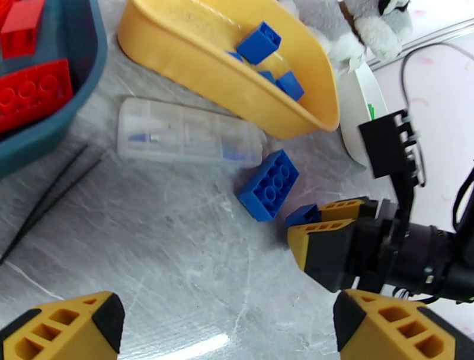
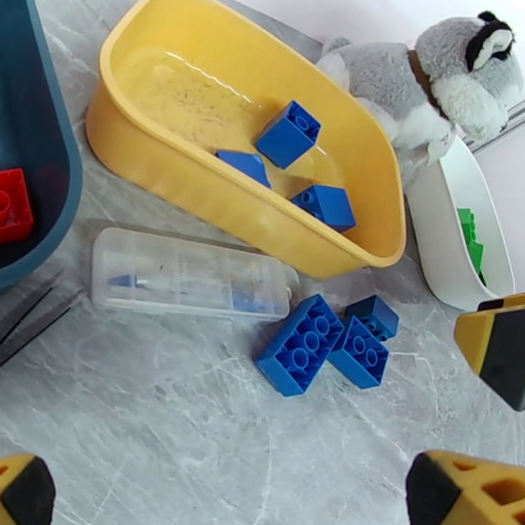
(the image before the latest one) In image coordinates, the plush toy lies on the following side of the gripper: right.
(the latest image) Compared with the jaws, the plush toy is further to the right in the image.
